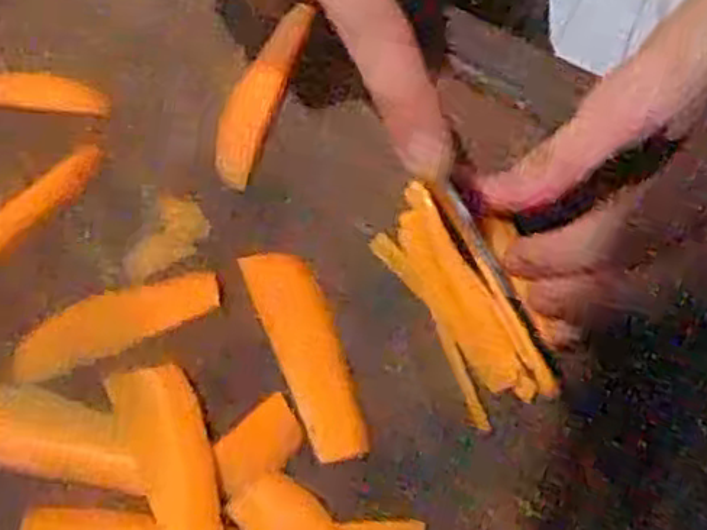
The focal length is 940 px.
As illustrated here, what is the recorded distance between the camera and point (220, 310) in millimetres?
329

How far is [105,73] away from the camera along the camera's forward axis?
1.172ft

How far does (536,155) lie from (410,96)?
7.5cm

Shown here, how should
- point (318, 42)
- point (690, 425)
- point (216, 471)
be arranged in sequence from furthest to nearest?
point (690, 425), point (318, 42), point (216, 471)

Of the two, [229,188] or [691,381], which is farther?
[691,381]

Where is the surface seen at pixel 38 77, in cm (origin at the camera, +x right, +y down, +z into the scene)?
(-12.0, -7.1, 35.5)

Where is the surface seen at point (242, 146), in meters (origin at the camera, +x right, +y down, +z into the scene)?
(-0.041, -0.043, 0.343)

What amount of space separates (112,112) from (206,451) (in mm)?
133

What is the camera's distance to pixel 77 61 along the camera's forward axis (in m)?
0.359

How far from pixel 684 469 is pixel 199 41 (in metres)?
0.276

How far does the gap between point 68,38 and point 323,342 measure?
6.14 inches

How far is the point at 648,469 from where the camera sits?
1.376ft

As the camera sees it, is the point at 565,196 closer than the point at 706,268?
Yes

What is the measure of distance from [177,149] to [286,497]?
13.4cm

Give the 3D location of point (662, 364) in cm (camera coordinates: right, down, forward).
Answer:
(14.2, 4.6, 43.2)

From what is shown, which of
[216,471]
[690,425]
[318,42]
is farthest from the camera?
[690,425]

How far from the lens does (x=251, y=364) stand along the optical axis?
323 millimetres

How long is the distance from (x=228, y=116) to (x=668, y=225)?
8.31 inches

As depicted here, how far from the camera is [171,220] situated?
343 millimetres

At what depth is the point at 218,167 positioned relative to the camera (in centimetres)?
34.5

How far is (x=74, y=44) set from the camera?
361 mm

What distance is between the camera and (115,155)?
0.351 metres

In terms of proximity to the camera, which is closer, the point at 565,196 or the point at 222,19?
the point at 565,196
